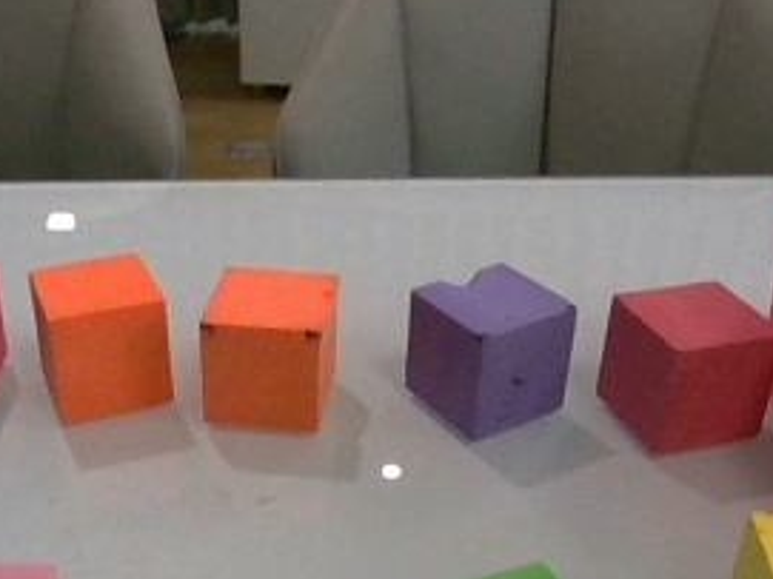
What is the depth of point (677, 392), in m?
0.521
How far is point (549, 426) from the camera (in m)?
0.574
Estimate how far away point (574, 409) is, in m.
0.580
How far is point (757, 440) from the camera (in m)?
0.564
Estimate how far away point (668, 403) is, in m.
0.524
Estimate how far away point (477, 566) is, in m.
0.531
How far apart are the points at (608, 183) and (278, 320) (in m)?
0.543
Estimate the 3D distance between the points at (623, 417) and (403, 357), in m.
0.114
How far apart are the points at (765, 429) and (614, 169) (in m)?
0.468
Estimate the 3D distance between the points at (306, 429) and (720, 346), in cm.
20.6
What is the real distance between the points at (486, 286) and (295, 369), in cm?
10.9
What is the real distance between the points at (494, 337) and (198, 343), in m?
0.147
